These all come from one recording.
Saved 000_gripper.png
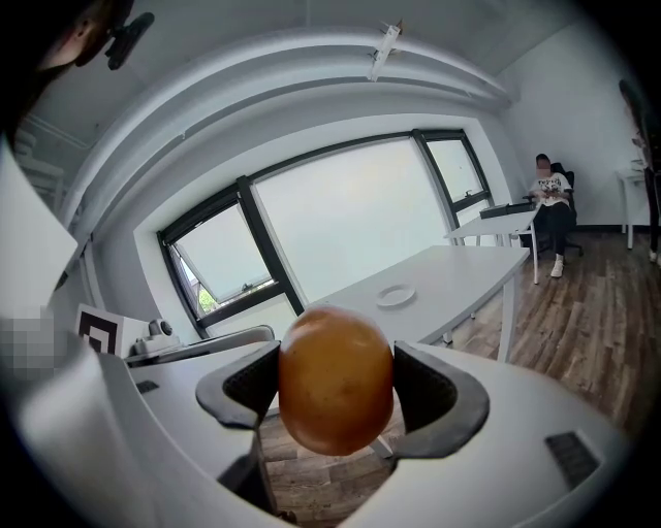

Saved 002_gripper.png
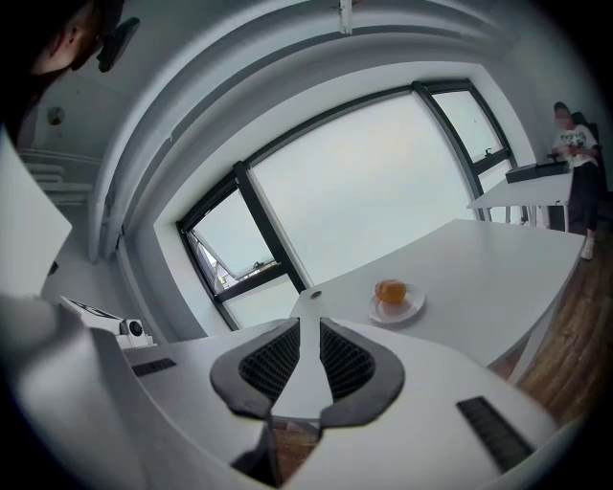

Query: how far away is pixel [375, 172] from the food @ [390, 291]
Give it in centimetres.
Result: Approx. 92.0 cm.
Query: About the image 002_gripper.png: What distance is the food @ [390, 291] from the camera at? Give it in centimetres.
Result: Approx. 30.3 cm.
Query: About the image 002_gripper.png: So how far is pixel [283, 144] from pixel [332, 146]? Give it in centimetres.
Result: Approx. 37.3 cm.
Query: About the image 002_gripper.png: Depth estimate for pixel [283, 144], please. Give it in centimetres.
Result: Approx. 96.0 cm.
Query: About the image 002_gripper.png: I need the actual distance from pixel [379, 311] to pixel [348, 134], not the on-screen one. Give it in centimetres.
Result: Approx. 114.2 cm.
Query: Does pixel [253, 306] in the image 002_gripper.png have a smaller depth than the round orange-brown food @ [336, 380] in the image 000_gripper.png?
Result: No.
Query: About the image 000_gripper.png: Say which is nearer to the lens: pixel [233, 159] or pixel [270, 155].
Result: Pixel [233, 159].
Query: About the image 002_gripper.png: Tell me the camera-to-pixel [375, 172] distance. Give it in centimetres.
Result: Approx. 91.6 cm.
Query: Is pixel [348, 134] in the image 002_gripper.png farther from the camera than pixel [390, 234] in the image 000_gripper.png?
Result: No.
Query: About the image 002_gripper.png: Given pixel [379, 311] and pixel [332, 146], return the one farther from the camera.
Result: Pixel [332, 146].
